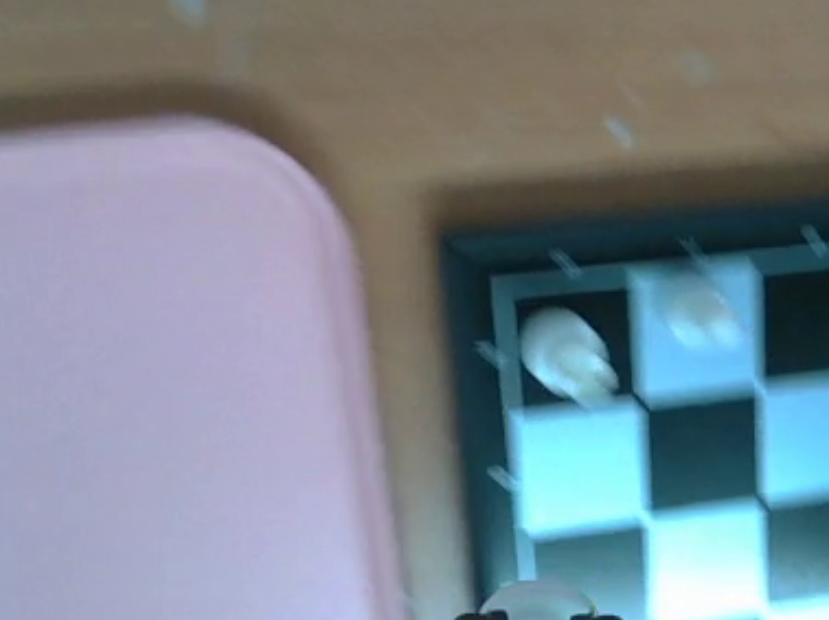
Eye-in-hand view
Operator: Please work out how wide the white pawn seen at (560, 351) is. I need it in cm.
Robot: 1.8 cm or so.
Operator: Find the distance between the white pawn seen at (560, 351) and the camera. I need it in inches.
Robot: I'd estimate 8.0 in.
